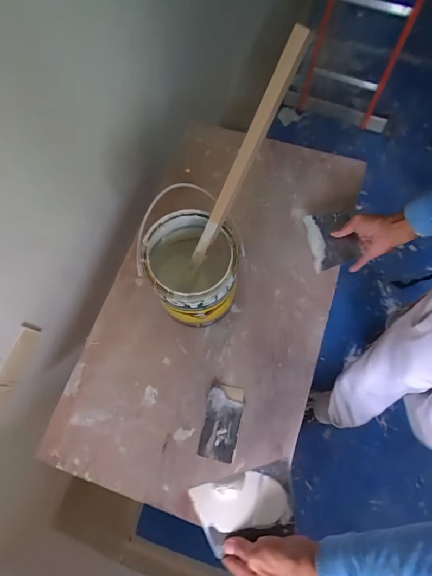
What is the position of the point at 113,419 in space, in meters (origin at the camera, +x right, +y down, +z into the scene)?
(-0.206, 0.263, 0.701)

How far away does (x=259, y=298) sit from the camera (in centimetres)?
76.7

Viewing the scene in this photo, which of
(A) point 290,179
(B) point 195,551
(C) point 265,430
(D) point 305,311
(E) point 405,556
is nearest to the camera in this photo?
(E) point 405,556

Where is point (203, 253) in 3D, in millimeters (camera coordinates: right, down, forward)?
(-22, -61, 618)

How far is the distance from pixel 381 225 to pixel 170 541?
3.971ft

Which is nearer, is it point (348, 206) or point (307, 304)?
point (307, 304)

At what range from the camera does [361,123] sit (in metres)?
1.59

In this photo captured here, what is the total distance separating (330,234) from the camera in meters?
0.74

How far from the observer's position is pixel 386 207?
1.69 meters

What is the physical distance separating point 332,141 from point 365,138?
0.17m

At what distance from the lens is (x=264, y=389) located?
0.70 metres

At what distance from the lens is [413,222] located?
23.23 inches

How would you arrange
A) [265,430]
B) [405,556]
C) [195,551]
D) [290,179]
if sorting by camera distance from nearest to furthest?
[405,556] < [265,430] < [290,179] < [195,551]

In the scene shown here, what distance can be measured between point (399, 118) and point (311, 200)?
1.10 meters

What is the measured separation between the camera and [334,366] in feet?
4.45

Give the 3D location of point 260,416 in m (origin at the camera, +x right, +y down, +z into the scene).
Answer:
(0.087, 0.252, 0.688)

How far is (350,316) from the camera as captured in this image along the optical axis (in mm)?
1432

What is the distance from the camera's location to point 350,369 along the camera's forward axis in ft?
2.72

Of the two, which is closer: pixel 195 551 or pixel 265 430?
pixel 265 430

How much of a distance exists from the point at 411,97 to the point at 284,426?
1.60 meters

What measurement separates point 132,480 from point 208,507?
22.4cm

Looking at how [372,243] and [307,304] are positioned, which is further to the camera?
[307,304]

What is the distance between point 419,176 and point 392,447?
4.043 ft
